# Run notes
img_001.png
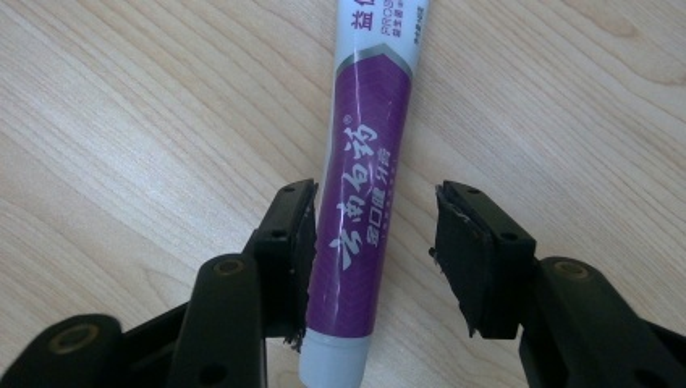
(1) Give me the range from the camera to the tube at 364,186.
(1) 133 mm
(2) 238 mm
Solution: (1) 133 mm
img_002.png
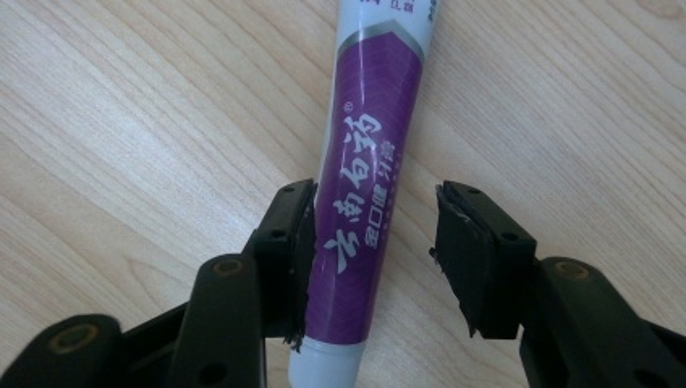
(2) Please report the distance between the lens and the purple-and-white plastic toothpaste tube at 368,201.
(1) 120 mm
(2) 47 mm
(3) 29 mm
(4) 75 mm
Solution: (1) 120 mm
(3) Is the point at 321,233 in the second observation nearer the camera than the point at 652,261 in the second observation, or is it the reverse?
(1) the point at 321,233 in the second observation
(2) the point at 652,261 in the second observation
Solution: (1) the point at 321,233 in the second observation
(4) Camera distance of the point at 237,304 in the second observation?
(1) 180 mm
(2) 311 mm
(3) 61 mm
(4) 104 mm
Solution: (3) 61 mm
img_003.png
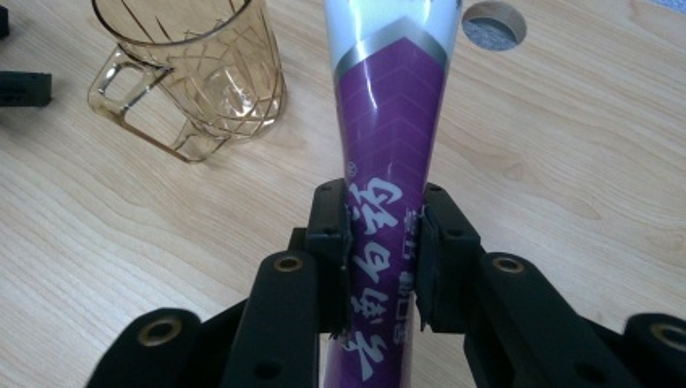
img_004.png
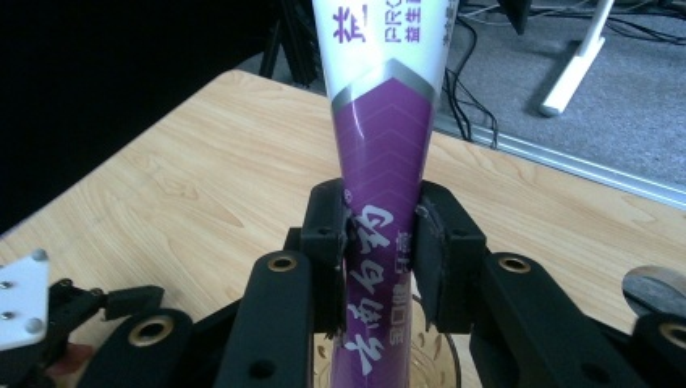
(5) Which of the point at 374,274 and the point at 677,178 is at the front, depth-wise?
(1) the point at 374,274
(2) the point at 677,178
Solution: (1) the point at 374,274
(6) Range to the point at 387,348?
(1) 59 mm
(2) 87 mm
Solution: (2) 87 mm
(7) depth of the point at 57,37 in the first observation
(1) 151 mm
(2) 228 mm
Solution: (1) 151 mm
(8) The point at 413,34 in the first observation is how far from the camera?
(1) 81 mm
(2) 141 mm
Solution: (2) 141 mm
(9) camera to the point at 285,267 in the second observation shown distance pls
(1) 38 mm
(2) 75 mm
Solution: (2) 75 mm
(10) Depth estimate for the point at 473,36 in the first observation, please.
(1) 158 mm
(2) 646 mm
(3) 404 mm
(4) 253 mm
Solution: (1) 158 mm
